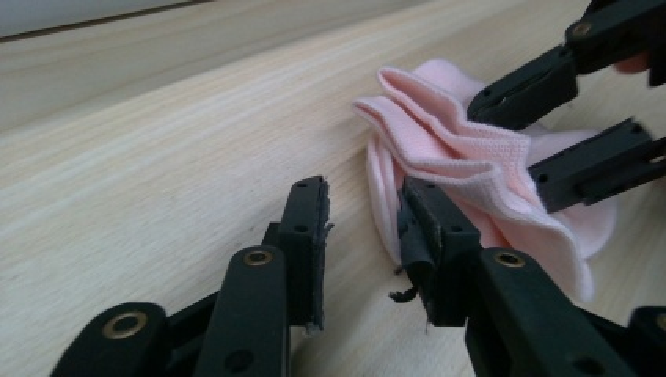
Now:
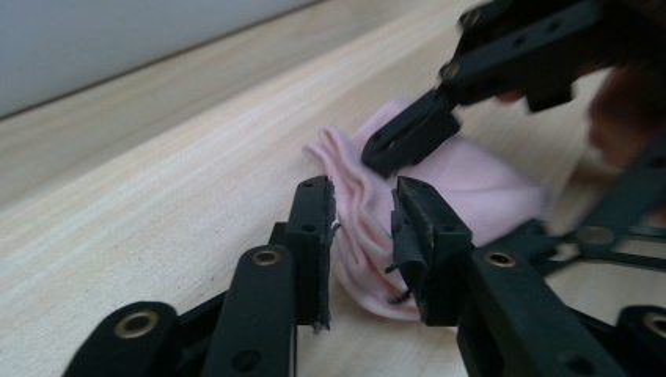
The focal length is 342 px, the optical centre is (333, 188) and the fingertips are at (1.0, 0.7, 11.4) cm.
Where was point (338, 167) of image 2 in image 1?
[387, 135]
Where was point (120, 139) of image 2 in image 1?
[157, 72]
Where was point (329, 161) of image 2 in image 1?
[378, 125]
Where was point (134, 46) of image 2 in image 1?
out of view
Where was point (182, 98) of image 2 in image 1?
[225, 41]
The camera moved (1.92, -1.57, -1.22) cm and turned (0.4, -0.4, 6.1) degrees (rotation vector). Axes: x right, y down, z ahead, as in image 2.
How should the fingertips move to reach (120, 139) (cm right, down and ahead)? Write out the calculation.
Match in image 1: (157, 72)
Lens distortion: small
Without the rotation = (157, 72) rotated by (-0.4, 0.4, -6.1) degrees = (149, 94)
Shift in y = 94 - 139 = -45 px
Pixels from centre = 94 - 188 = -94 px
Depth = (focal length * move down - pixels from centre * move ahead) / shift = (342 * (-1.57) - (-94) * (-1.22)) / (-45) = (-536.94 - 114.68) / (-45) = -651.62 / (-45) = 14.5 cm
Right of the camera = (x - centre x) * depth / focal length = (120 - 333) * 14.5 / 342 = -9.0 cm
Down from the camera = (y - centre y) * depth / focal length = (139 - 188) * 14.5 / 342 = -2.1 cm
Offset = (right, down, depth) - fingertips = (-9.0, -2.1, 14.5) - (1.0, 0.7, 11.4) = (-10.0, -2.8, 3.1) cm
Is that point where the fingertips would close? no
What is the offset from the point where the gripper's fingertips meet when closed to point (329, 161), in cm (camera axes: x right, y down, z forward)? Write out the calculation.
Match in image 1: (378, 125)
Lens distortion: small
Without the rotation = (378, 125) rotated by (-0.4, 0.4, -6.1) degrees = (374, 123)
Shift in x = 374 - 329 = 45 px
Pixels from centre = 374 - 333 = 41 px
Depth = (focal length * move right - pixels from centre * move ahead) / shift = (342 * 1.92 - 41 * (-1.22)) / 45 = (656.64 - (-50.02)) / 45 = 706.66 / 45 = 15.7 cm
Right of the camera = (x - centre x) * depth / focal length = (329 - 333) * 15.7 / 342 = -0.2 cm
Down from the camera = (y - centre y) * depth / focal length = (161 - 188) * 15.7 / 342 = -1.2 cm
Offset = (right, down, depth) - fingertips = (-0.2, -1.2, 15.7) - (1.0, 0.7, 11.4) = (-1.2, -1.9, 4.3) cm
Is that point where the fingertips would close? no
